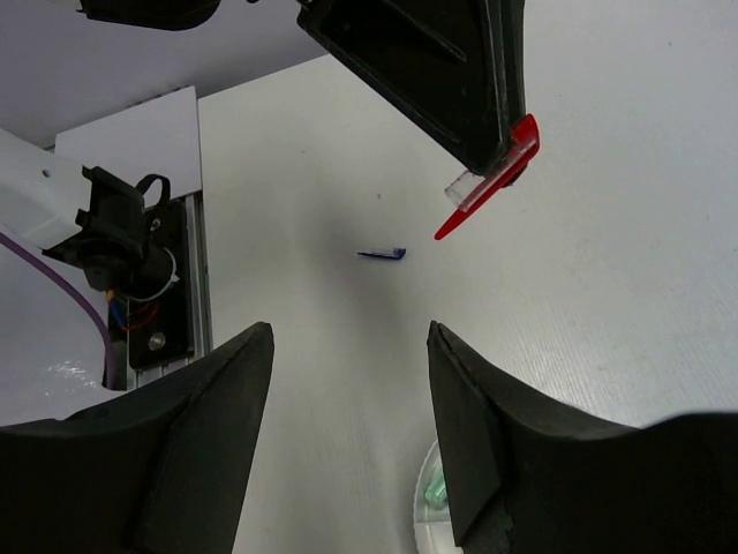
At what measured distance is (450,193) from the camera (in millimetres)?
156

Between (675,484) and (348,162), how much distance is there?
1.706 feet

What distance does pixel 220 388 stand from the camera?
9.7 cm

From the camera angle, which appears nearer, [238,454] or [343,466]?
[238,454]

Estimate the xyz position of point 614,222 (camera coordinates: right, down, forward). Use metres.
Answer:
(0.236, -0.059, 0.432)

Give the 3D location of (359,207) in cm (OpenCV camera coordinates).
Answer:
(-1.1, -8.5, 50.0)

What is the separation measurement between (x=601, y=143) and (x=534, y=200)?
97 millimetres

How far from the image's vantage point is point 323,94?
58.2 centimetres

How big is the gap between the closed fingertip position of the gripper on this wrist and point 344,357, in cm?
29.0

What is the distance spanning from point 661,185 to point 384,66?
39.6cm

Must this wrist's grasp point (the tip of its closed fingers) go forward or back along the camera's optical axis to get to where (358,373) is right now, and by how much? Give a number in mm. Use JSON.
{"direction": "forward", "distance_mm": 276}

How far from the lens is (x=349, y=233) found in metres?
0.49

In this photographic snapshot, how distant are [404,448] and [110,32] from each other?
606mm

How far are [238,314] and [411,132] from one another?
285mm

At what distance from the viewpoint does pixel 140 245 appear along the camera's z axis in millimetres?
412

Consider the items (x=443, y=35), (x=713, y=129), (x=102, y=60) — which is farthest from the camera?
(x=102, y=60)

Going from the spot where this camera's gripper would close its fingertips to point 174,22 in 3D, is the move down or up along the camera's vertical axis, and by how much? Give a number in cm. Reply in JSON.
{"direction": "up", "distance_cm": 14.7}

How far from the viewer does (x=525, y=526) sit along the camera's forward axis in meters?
0.07

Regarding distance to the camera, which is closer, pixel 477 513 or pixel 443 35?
pixel 477 513

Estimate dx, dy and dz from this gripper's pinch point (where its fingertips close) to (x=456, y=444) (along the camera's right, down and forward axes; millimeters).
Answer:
(26, 21, -45)

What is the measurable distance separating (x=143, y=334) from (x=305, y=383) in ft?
0.62

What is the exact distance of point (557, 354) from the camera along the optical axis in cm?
39.5

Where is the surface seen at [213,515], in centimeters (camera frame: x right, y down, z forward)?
(-3.3, 4.8, 9.4)

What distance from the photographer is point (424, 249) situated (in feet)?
1.52

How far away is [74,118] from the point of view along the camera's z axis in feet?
2.14

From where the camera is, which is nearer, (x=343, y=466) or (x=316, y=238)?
(x=343, y=466)

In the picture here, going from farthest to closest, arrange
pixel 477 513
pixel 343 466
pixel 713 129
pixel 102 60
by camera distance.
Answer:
1. pixel 102 60
2. pixel 713 129
3. pixel 343 466
4. pixel 477 513
